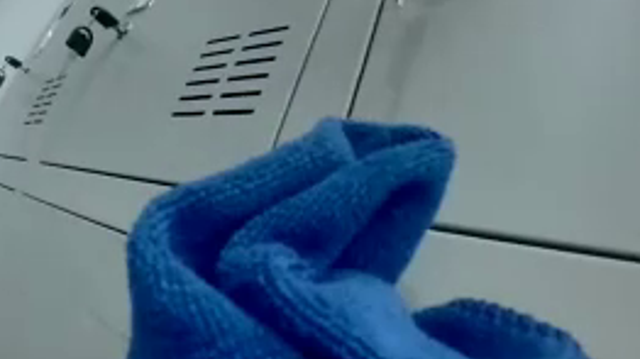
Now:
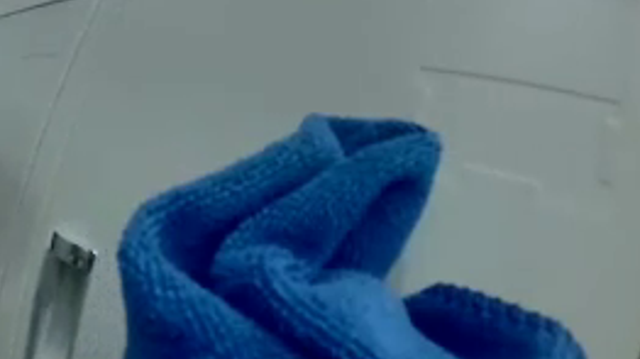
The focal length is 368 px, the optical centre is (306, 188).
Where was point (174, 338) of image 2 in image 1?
on the gripper
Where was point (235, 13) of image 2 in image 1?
out of view
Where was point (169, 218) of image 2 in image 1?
on the gripper
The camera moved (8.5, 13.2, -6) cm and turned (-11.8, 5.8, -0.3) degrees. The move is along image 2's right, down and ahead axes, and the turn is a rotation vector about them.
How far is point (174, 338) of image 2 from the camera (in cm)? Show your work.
Same point in image 1: it moves with the camera, so can't triangulate
Depth by eye ≈ 6.0 cm
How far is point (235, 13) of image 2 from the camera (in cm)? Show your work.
Same point in image 1: out of view, so can't triangulate
Depth by eye ≈ 15.6 cm
